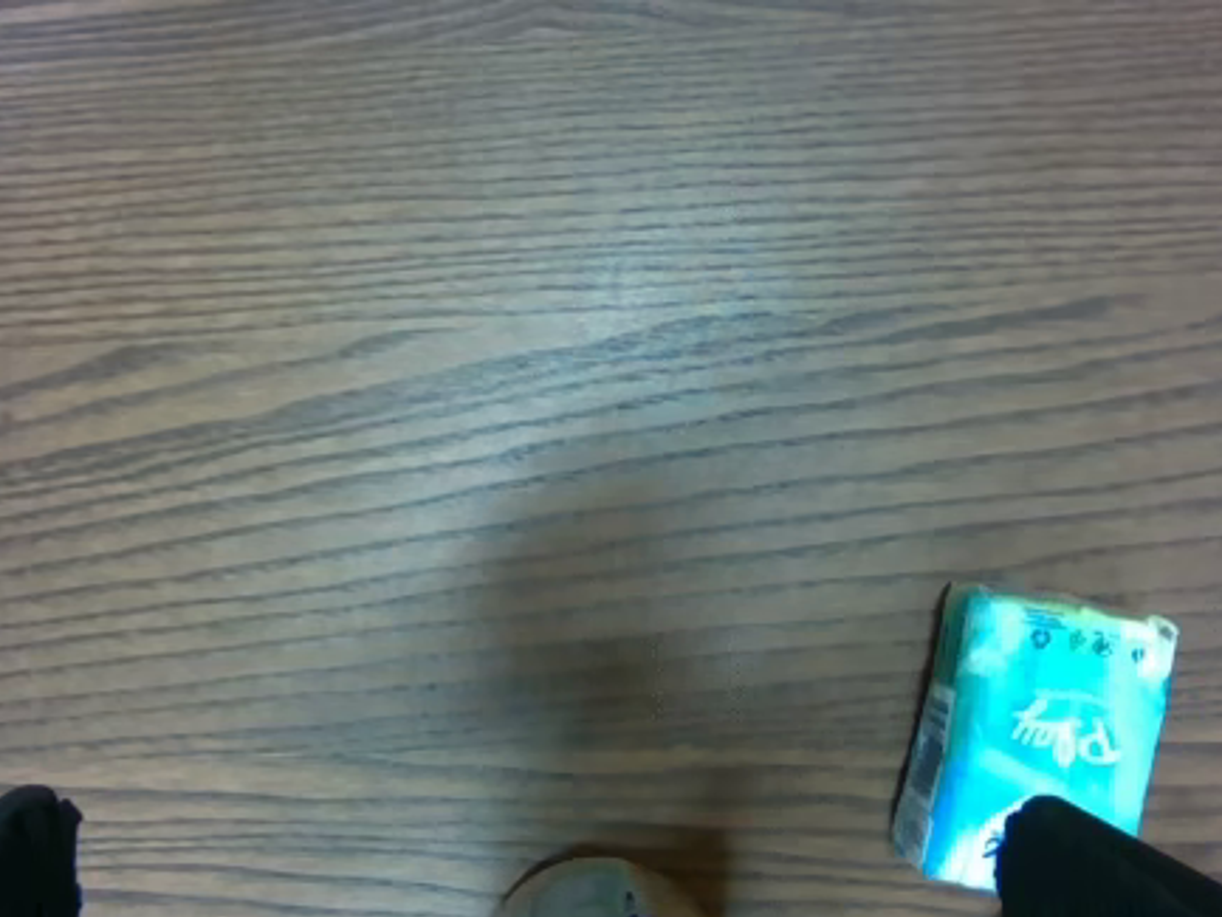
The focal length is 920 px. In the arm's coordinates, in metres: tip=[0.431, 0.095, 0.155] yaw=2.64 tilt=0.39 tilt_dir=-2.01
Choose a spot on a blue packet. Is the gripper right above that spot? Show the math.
Blue packet: at (1045, 695)
Where the gripper would land: (582, 606)
Error right in the image ≈ 0.113 m
Error up in the image ≈ -0.017 m
Image right, in the arm's axes = (cos(yaw), sin(yaw)) = (cos(2.64), sin(2.64)) = (-0.877, 0.481)
Image up, in the arm's axes = (-sin(yaw), cos(yaw)) = (-0.481, -0.877)
Move = error right × image right + error up × image up = 0.113 × (-0.877, 0.481) + (-0.017) × (-0.481, -0.877) = (-0.091, 0.069) m
New position = tip + move = (0.431, 0.095) + (-0.091, 0.069) = (0.340, 0.164) m
Distance to move = √((-0.091)² + 0.069²) = 0.114 m
Lined up (within 0.02 m)? 0.114 ≥ 0.02, so no
